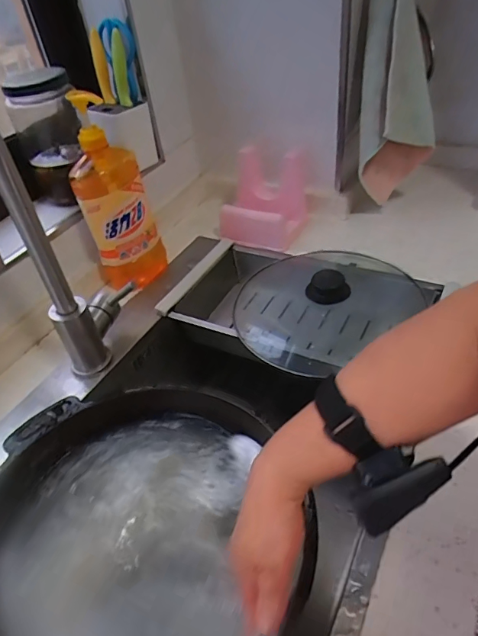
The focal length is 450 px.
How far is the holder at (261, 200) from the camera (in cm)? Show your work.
Opposite edges: (254, 147), (254, 247)
True span ≈ 17.5 cm
Span in the image = 247 - 147 = 100 px
Depth = focal length · true span / span in the image = 450 · 17.5 / 100 = 78.8 cm
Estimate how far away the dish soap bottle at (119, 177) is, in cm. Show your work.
Opposite edges: (75, 89), (138, 288)
True span ≈ 30.3 cm
Span in the image = √((138 - 75)² + (288 - 89)²) = 209 px
Depth = focal length · true span / span in the image = 450 · 30.3 / 209 = 65.2 cm
